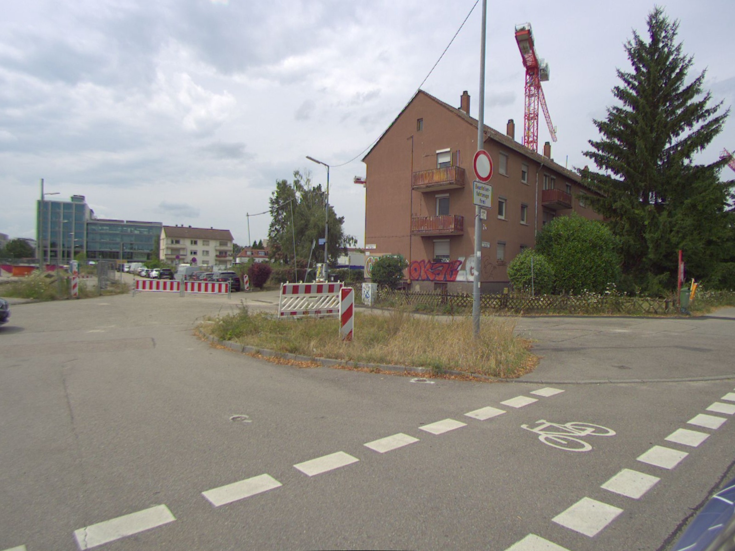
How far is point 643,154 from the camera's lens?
2790 cm

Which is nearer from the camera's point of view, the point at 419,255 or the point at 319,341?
the point at 319,341

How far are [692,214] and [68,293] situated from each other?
36.5m

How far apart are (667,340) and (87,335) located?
13.1 metres

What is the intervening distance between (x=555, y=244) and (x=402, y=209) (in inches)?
388

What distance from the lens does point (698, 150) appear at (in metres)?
28.8

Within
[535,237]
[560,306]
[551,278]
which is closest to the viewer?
[560,306]

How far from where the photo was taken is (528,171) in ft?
111

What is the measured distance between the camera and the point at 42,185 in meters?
41.7

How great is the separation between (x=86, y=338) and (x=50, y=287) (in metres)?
18.9

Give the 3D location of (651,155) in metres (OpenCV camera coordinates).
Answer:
(17.32, -7.05, 28.02)

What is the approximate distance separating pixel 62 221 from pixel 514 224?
6535cm

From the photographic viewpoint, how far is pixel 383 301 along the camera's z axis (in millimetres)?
20397

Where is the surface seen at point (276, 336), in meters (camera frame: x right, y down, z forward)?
(-1.89, 1.22, 9.46)

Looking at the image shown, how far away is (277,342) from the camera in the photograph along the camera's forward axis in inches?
327

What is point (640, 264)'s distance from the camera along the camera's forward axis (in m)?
29.8

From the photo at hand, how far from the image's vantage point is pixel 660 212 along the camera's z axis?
88.1ft

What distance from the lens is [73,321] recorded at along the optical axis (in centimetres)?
1339

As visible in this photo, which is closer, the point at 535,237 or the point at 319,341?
the point at 319,341

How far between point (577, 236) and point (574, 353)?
21270 millimetres

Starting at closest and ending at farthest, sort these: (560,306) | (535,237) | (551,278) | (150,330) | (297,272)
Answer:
(150,330) < (560,306) < (551,278) < (535,237) < (297,272)

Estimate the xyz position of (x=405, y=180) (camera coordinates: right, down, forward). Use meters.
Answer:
(2.60, -6.14, 30.71)

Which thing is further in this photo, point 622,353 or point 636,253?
point 636,253
